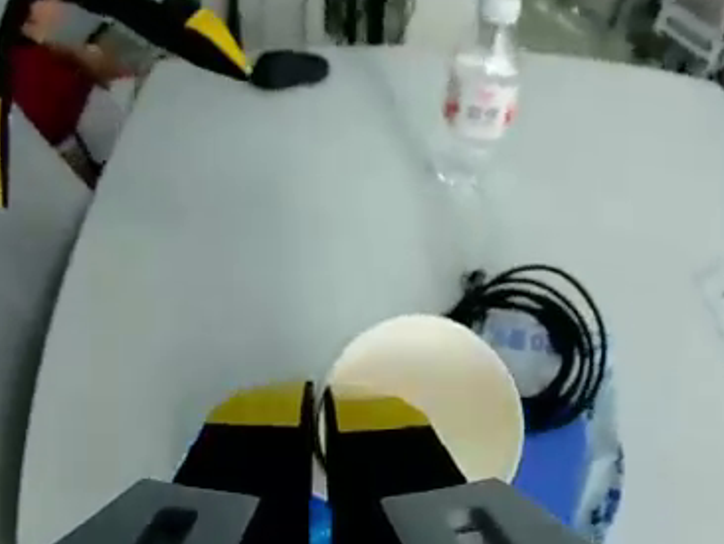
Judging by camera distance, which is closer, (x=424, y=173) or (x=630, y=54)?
(x=424, y=173)

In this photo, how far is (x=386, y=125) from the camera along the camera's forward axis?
41.7 centimetres

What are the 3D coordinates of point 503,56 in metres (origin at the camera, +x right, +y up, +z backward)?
(0.108, 0.153, -0.266)

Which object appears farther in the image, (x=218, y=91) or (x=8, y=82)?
(x=218, y=91)

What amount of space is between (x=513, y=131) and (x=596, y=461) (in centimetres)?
35.2

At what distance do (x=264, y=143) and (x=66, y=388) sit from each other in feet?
0.94

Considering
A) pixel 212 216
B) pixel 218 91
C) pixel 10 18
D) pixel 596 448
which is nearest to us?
pixel 10 18

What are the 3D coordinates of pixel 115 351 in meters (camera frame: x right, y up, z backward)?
(-0.164, -0.060, -0.247)

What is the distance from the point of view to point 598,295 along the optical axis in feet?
1.01

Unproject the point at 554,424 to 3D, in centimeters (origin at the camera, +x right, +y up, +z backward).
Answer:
(11.7, -9.6, -22.5)

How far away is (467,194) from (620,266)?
0.16m

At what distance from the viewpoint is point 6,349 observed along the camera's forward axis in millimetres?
227

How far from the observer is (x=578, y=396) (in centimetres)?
23.3

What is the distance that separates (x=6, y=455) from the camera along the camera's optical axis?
199 mm

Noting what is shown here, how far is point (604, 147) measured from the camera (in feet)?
1.42

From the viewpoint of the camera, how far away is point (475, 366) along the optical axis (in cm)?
14.6

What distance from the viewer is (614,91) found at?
532mm

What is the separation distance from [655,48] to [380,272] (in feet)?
10.98

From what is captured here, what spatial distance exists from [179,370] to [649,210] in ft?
1.52

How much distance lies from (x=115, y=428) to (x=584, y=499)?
291mm

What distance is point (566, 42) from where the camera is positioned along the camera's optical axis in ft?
8.41

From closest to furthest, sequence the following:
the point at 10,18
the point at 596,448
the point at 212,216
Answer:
the point at 10,18 → the point at 596,448 → the point at 212,216
